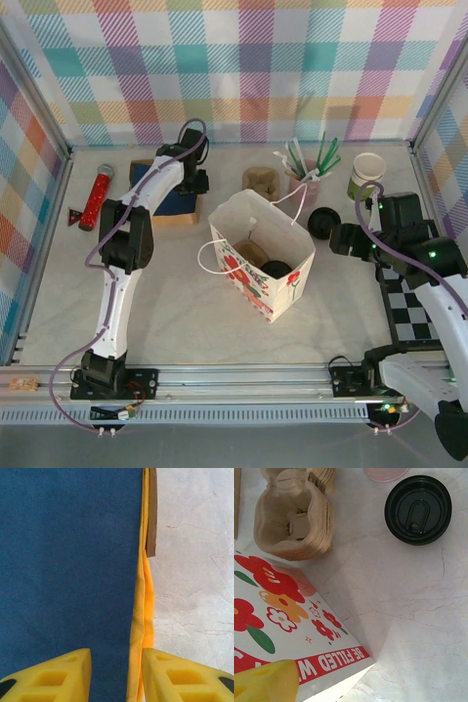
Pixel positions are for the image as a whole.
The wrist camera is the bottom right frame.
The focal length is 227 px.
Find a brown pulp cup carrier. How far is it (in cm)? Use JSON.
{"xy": [290, 510], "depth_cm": 35.6}
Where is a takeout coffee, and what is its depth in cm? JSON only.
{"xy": [418, 509], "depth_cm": 31.9}
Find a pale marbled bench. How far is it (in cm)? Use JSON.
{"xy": [451, 619], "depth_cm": 31.0}
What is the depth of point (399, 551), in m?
0.347
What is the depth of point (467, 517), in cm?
32.7
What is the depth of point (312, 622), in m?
0.263
